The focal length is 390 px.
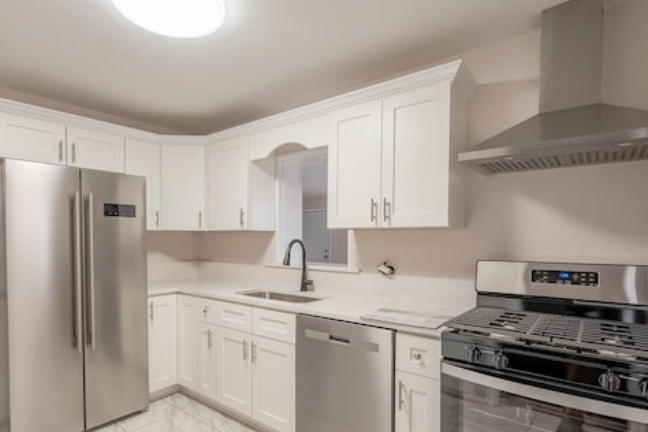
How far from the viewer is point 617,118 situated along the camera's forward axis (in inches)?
68.3

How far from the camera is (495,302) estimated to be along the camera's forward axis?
2.13 meters

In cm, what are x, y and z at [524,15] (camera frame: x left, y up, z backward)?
(-99, 100, -212)

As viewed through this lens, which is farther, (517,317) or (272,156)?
(272,156)

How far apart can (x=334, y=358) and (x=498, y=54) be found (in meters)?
1.96

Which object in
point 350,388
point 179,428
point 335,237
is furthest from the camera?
point 335,237

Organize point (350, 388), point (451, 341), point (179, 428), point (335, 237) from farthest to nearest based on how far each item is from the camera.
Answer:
point (335, 237)
point (179, 428)
point (350, 388)
point (451, 341)

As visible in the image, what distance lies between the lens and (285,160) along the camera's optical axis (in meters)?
3.41

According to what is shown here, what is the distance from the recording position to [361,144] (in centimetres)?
246

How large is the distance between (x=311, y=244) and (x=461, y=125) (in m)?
1.65

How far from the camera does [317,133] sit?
2.78m

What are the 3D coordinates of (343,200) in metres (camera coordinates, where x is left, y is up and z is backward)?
(-0.12, 0.09, -2.53)

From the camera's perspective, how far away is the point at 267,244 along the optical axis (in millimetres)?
3425

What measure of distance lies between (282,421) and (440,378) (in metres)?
1.18

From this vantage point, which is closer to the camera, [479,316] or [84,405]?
[479,316]

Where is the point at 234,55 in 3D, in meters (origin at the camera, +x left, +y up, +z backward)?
(0.56, 0.98, -2.41)

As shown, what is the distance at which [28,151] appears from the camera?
2502mm

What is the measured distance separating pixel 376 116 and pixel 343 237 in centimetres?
104

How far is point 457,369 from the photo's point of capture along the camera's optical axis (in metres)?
1.66

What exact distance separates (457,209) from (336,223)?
0.73m

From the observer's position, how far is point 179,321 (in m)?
3.07

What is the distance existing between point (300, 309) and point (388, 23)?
1.67 m

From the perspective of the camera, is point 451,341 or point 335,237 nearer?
point 451,341
